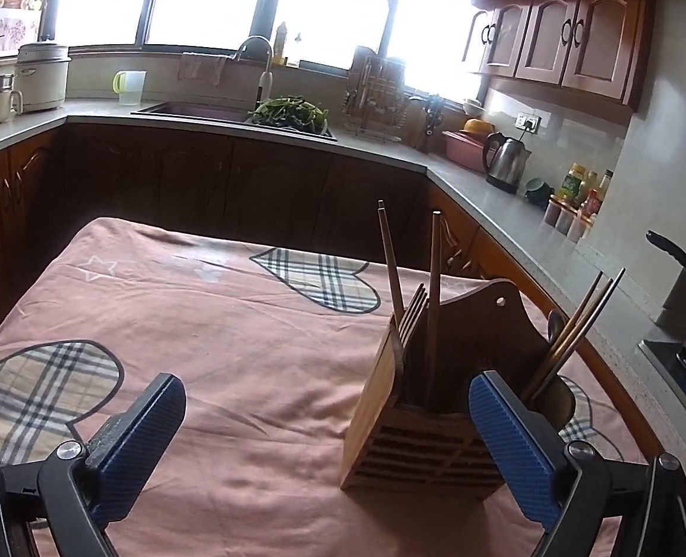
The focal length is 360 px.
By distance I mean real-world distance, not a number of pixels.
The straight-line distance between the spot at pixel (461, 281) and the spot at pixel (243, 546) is 56.0 centimeters.
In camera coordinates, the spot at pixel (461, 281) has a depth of 64.5 centimeters.
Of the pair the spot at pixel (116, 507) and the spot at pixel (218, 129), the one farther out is the spot at pixel (218, 129).
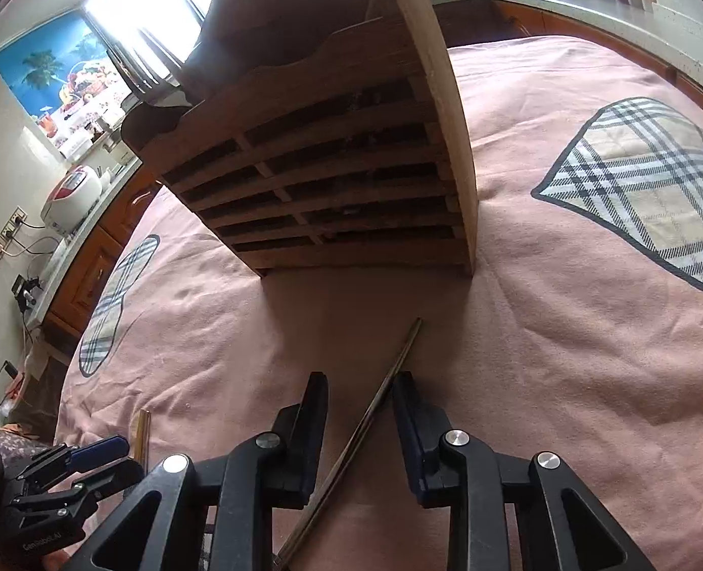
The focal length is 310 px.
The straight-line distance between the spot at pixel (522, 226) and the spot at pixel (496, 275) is 3.5 centimeters.
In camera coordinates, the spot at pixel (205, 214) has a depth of 16.1 centimeters.
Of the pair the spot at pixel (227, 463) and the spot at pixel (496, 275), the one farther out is the spot at pixel (496, 275).
